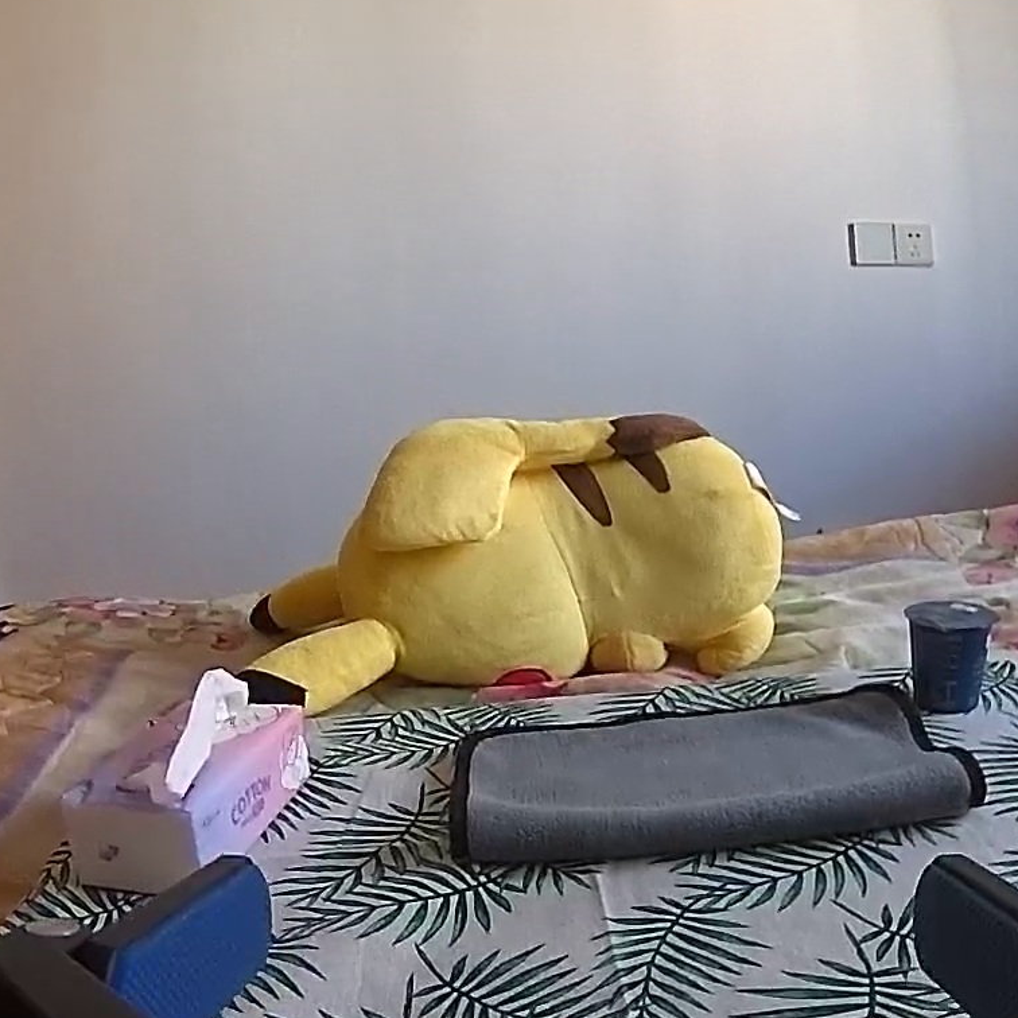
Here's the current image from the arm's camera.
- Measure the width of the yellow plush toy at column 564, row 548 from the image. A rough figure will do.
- 21 centimeters.
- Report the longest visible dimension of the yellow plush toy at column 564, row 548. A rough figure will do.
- 38 centimeters.
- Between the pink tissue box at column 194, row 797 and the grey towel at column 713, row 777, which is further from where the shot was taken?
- The grey towel.
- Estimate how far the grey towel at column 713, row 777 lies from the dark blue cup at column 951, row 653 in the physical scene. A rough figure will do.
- 21 centimeters.
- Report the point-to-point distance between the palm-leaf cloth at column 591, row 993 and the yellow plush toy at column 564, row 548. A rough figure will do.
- 49 centimeters.
